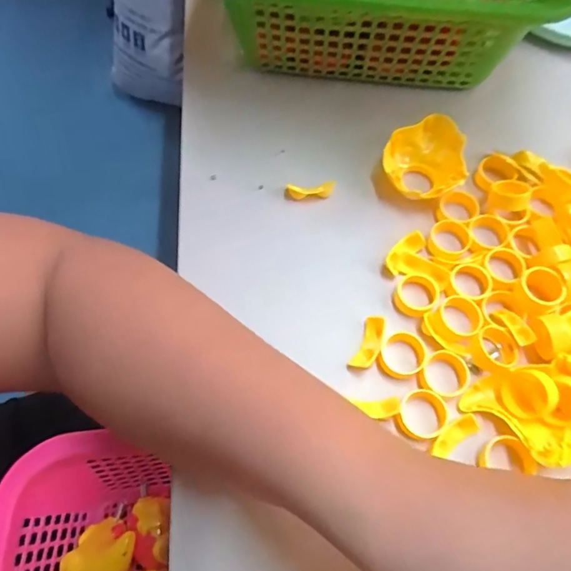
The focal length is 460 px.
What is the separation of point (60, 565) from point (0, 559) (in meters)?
0.053

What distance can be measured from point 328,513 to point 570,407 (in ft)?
0.540

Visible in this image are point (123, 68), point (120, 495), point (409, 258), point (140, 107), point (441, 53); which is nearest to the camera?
point (409, 258)

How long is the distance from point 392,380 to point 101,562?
0.237 m

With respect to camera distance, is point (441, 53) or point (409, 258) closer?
point (409, 258)

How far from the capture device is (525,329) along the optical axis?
0.861ft

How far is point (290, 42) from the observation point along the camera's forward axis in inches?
13.05

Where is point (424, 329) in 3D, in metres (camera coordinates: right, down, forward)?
(0.083, 0.026, 0.274)

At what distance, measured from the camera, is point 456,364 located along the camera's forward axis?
0.258 m

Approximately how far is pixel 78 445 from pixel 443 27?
14.57 inches

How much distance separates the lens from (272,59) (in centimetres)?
35.1

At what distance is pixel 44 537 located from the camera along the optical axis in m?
0.316

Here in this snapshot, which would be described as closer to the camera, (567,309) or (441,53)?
(567,309)

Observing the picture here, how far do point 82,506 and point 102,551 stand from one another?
0.049m

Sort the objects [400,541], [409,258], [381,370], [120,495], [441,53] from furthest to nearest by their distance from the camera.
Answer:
[120,495], [441,53], [409,258], [381,370], [400,541]

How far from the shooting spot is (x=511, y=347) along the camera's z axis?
26.2 cm

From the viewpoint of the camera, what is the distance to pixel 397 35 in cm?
31.1

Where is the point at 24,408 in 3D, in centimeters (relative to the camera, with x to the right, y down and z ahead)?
(-25.1, 11.8, 44.0)

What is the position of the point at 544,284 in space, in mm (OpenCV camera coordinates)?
(153, -1, 270)

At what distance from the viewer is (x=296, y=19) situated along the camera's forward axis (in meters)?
0.307

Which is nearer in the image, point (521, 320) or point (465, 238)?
point (521, 320)

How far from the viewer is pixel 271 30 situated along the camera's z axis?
0.321 meters

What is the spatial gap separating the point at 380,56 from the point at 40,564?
42.8 cm
